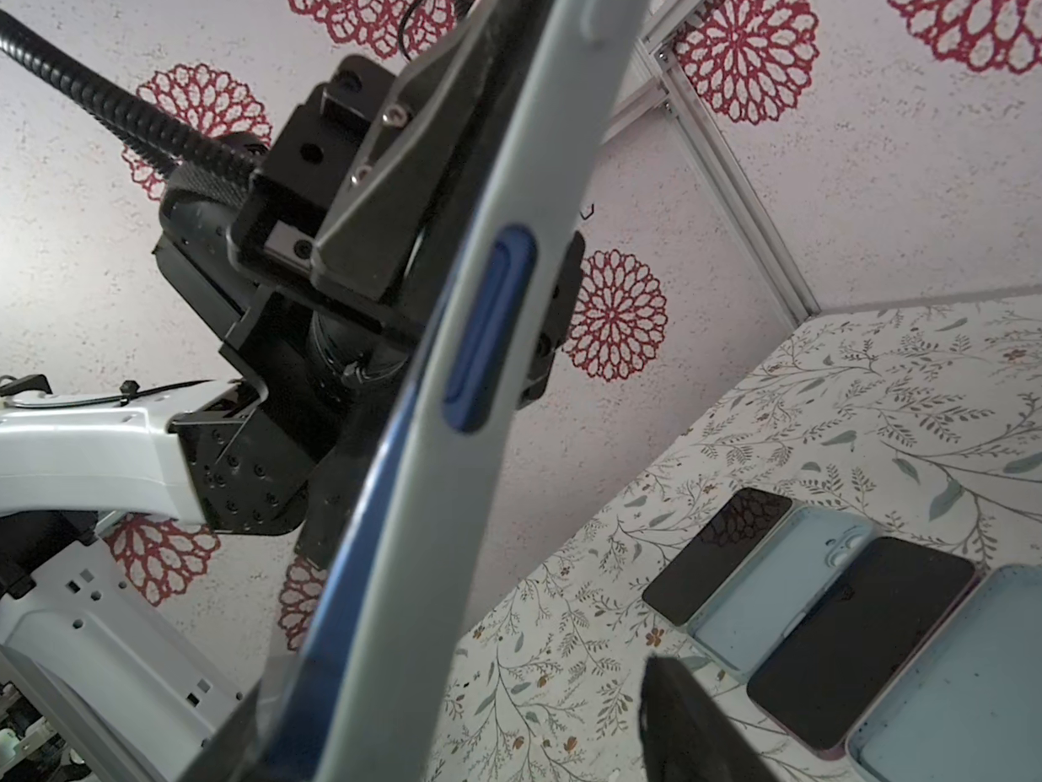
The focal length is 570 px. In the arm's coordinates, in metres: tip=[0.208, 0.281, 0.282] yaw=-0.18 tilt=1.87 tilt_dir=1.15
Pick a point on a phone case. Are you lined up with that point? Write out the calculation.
Phone case: pixel (982, 730)
Where the gripper would land, going straight down: below the picture
Offset right in the picture ≈ 0.123 m
Offset up in the picture ≈ 0.177 m
Picture right, in the arm's axes = (cos(yaw), sin(yaw)) = (cos(-0.18), sin(-0.18)) = (0.984, -0.179)
Picture up, in the arm's axes = (-sin(yaw), cos(yaw)) = (0.179, 0.984)
Move = offset right * picture right + offset up * picture up = 0.123 * (0.984, -0.179) + 0.177 * (0.179, 0.984) = (0.153, 0.152) m
Target = tip + move = (0.208, 0.281) + (0.153, 0.152) = (0.361, 0.433) m
Distance to move = sqrt(0.153^2 + 0.152^2) = 0.216 m
Lined up (within 0.02 m)? 0.216 >= 0.02, so no
